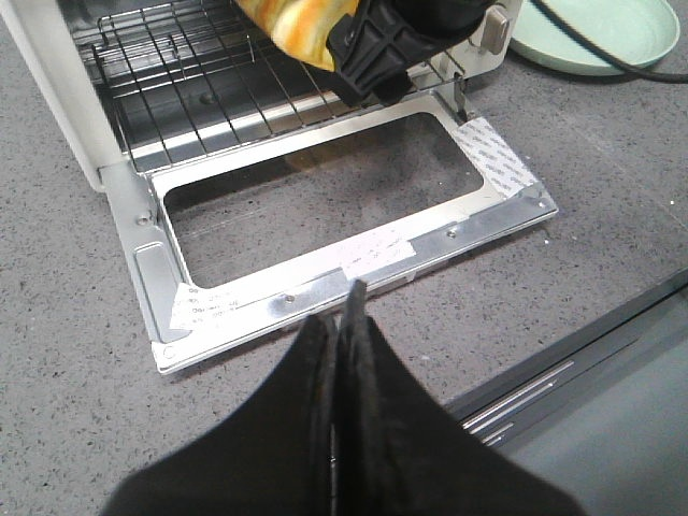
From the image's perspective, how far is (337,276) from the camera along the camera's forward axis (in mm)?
337

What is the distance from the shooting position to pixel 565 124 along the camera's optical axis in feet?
1.571

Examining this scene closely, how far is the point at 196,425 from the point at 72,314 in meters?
0.117

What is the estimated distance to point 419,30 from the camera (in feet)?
0.922

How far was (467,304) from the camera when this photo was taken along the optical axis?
1.203 ft

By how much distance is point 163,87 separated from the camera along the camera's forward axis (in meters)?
0.431

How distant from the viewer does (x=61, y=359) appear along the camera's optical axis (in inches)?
13.18

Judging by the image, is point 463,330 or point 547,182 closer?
point 463,330

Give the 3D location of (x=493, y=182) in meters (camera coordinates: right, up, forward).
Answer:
(0.109, 0.038, 0.388)

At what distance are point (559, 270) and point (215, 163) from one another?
10.32 inches

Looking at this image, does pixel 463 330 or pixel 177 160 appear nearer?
pixel 463 330

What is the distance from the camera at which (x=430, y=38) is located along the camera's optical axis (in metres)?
0.283

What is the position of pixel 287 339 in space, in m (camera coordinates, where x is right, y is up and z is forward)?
(-0.038, -0.069, 0.348)

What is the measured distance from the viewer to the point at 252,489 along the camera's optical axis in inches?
2.20

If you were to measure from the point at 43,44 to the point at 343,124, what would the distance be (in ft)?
0.682

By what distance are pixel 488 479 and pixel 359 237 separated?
0.297 meters

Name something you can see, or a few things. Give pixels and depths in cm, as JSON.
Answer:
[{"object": "door", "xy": [324, 280], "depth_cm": 33.6}]

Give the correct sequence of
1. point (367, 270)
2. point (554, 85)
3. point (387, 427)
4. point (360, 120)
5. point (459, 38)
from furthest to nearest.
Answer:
point (554, 85), point (360, 120), point (367, 270), point (459, 38), point (387, 427)
